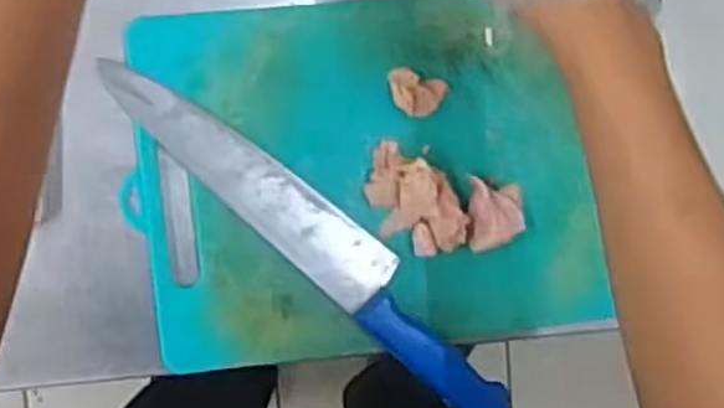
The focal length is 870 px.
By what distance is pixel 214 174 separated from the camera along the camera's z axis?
1.983 ft

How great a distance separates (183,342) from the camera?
611 mm

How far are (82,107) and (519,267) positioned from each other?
0.333 m

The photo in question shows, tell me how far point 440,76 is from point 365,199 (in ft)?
0.335

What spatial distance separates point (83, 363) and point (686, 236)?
1.385 ft

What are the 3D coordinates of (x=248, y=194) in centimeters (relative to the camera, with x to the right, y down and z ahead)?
(-7.9, -0.7, 60.9)

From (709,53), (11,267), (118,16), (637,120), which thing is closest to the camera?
(11,267)

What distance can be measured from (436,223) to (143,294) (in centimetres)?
21.2

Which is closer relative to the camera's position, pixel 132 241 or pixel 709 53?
pixel 132 241

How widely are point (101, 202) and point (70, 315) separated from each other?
8.5cm

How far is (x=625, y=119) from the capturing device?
0.418 m

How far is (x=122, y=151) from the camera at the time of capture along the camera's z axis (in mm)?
595

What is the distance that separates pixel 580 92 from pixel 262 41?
0.815ft

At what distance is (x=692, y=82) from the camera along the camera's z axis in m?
0.714

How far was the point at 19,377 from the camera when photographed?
626 mm

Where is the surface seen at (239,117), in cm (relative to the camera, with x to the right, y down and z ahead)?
(-8.5, -6.0, 60.2)

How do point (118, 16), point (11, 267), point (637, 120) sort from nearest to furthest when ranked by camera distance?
point (11, 267), point (637, 120), point (118, 16)

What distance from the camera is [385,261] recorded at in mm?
619

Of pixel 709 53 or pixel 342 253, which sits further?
pixel 709 53

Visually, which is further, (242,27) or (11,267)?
(242,27)

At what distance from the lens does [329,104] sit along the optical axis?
2.008 feet

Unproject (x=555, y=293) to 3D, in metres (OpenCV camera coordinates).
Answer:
(0.146, 0.068, 0.668)

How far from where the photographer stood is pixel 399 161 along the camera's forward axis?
2.005 feet
